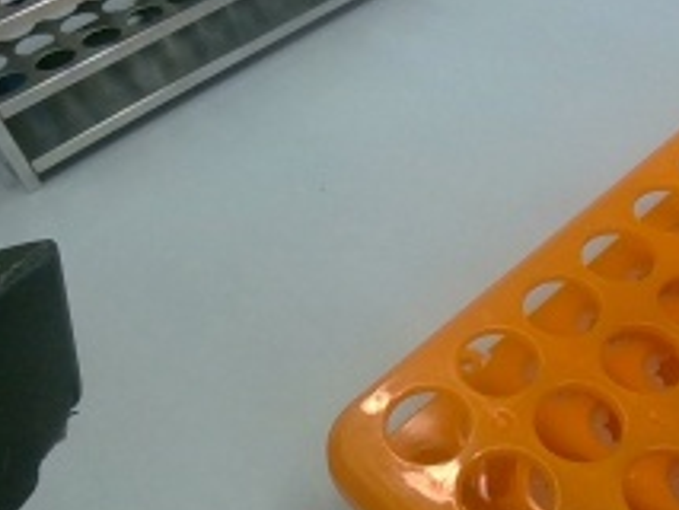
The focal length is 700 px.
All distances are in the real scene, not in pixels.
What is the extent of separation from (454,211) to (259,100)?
12.7 cm

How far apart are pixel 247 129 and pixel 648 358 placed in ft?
0.73

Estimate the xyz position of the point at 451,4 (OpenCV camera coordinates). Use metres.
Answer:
(0.061, -0.137, 0.379)

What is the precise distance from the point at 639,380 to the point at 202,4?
26.5 cm

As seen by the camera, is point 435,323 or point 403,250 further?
point 403,250

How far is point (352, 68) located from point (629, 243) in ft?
0.67

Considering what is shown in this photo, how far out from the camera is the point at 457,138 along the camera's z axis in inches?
11.65

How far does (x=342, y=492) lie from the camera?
0.487ft

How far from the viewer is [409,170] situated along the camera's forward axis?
0.29m

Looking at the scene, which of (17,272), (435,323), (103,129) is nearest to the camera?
(17,272)

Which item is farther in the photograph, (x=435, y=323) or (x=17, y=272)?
(x=435, y=323)

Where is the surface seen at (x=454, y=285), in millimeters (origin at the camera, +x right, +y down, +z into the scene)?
(40, 11, 240)

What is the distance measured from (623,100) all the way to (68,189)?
0.25m

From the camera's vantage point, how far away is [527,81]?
317mm

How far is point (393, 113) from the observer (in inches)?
12.48

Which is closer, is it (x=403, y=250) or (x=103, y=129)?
(x=403, y=250)

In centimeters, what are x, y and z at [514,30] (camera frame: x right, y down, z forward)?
(8.9, -11.4, 35.0)

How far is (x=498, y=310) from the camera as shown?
16.8 centimetres

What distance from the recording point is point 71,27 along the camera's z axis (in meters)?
0.32

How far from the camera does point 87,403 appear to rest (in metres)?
0.23

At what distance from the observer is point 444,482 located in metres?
0.14

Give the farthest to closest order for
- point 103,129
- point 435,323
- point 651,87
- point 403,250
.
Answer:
point 103,129 → point 651,87 → point 403,250 → point 435,323

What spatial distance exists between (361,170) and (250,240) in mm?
57
